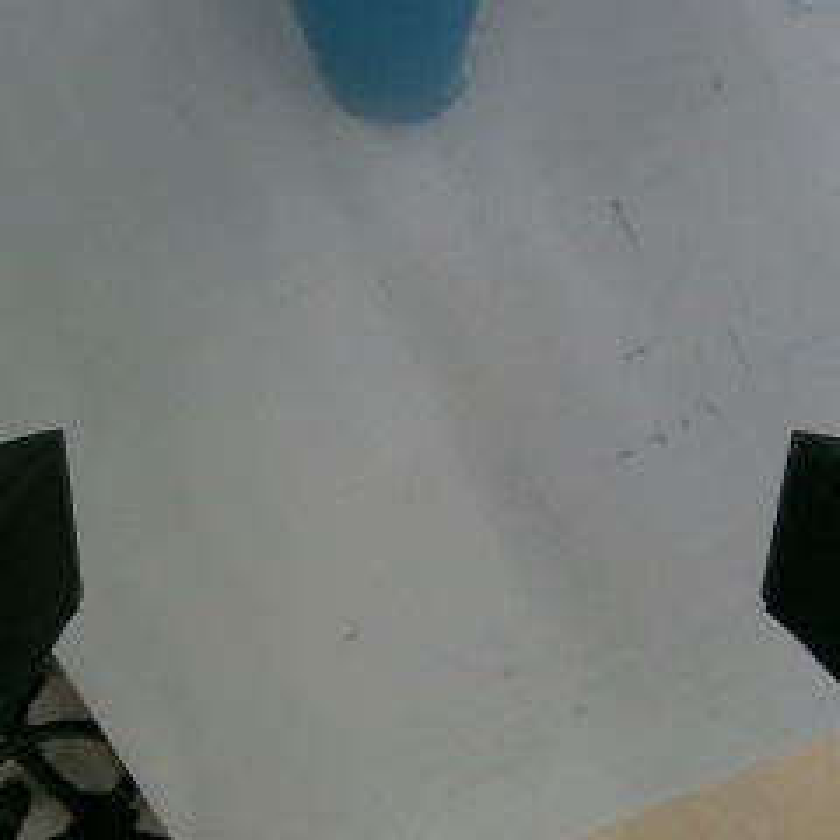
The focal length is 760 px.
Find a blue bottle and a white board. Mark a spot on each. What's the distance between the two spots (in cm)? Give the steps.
Blue bottle: at (390, 43), depth: about 16.5 cm
White board: at (428, 358), depth: about 23.9 cm
Difference in the image plane: about 6.5 cm
Depth difference = 23.9 - 16.5 = 7.4 cm
Distance = sqrt(difference in the image plane^2 + depth difference^2) = sqrt(6.5^2 + 7.4^2) = 9.8 cm
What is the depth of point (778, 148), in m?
0.218
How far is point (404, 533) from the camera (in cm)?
25.0
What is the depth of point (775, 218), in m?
0.221
